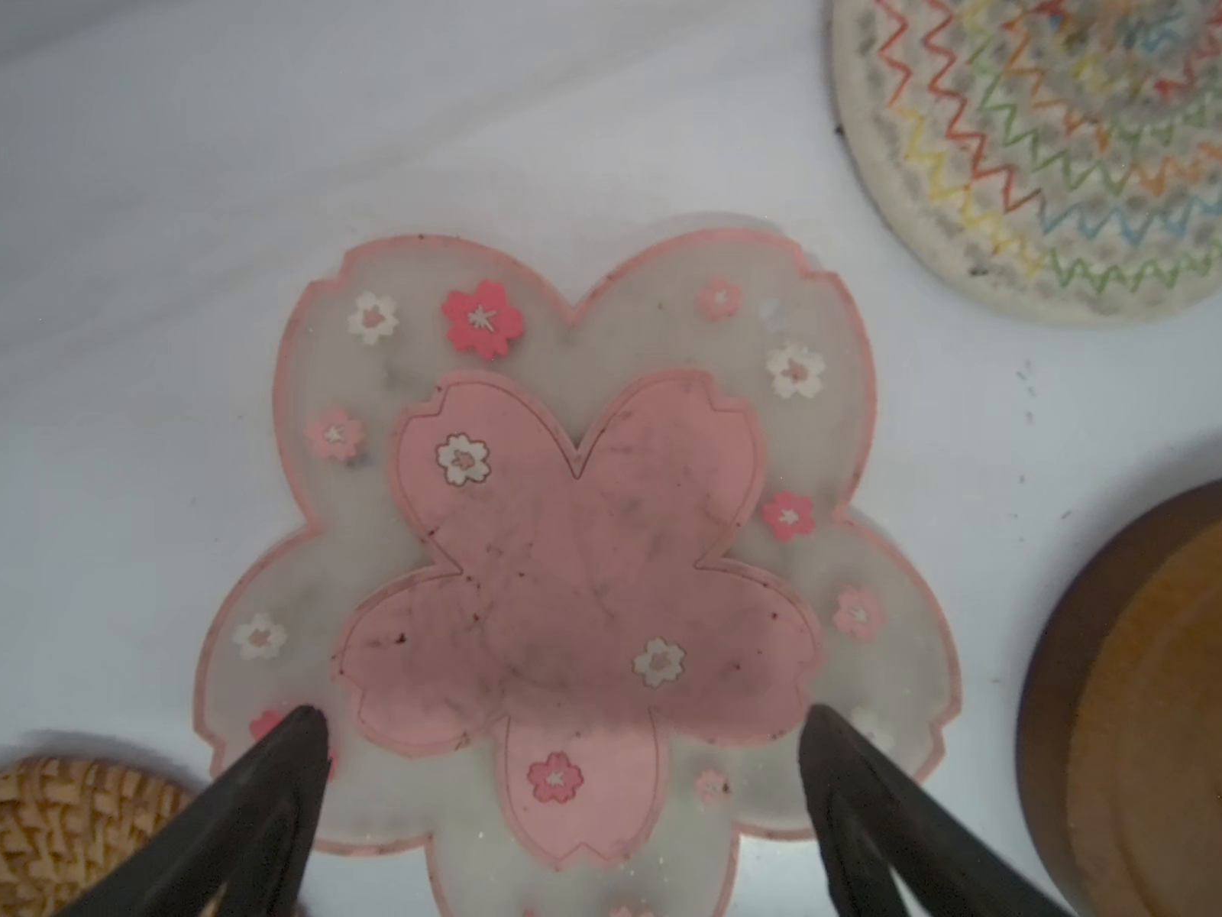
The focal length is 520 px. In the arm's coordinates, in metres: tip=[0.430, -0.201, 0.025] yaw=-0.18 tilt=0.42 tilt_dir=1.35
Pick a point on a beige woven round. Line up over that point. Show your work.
Beige woven round: pixel (14, 838)
Where the gripper would land: (558, 687)
Error right in the picture ≈ -0.116 m
Error up in the picture ≈ -0.027 m
Picture right, in the arm's axes = (cos(yaw), sin(yaw)) = (cos(-0.18), sin(-0.18)) = (0.984, -0.179)
Picture up, in the arm's axes = (-sin(yaw), cos(yaw)) = (0.179, 0.984)
Move = error right * picture right + error up * picture up = -0.116 * (0.984, -0.179) + (-0.027) * (0.179, 0.984) = (-0.119, -0.006) m
New position = tip + move = (0.430, -0.201) + (-0.119, -0.006) = (0.311, -0.207) m
Length of the move = sqrt((-0.119)^2 + (-0.006)^2) = 0.119 m
Lined up already (within 0.02 m)? 0.119 >= 0.02, so no
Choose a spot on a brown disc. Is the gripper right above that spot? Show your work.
Brown disc: pixel (1164, 685)
Where the gripper would land: (558, 687)
Error right in the picture ≈ 0.128 m
Error up in the picture ≈ 0.002 m
Picture right, in the arm's axes = (cos(yaw), sin(yaw)) = (cos(-0.18), sin(-0.18)) = (0.984, -0.179)
Picture up, in the arm's axes = (-sin(yaw), cos(yaw)) = (0.179, 0.984)
Move = error right * picture right + error up * picture up = 0.128 * (0.984, -0.179) + 0.002 * (0.179, 0.984) = (0.126, -0.021) m
New position = tip + move = (0.430, -0.201) + (0.126, -0.021) = (0.556, -0.222) m
Length of the move = sqrt(0.126^2 + (-0.021)^2) = 0.128 m
Lined up (within 0.02 m)? 0.128 >= 0.02, so no
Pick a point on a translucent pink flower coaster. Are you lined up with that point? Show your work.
Translucent pink flower coaster: pixel (579, 584)
Where the gripper would land: (558, 687)
Error right in the picture ≈ 0.004 m
Error up in the picture ≈ 0.022 m
Picture right, in the arm's axes = (cos(yaw), sin(yaw)) = (cos(-0.18), sin(-0.18)) = (0.984, -0.179)
Picture up, in the arm's axes = (-sin(yaw), cos(yaw)) = (0.179, 0.984)
Move = error right * picture right + error up * picture up = 0.004 * (0.984, -0.179) + 0.022 * (0.179, 0.984) = (0.008, 0.021) m
New position = tip + move = (0.430, -0.201) + (0.008, 0.021) = (0.438, -0.180) m
Length of the move = sqrt(0.008^2 + 0.021^2) = 0.022 m
Lined up (within 0.02 m)? 0.022 >= 0.02, so no
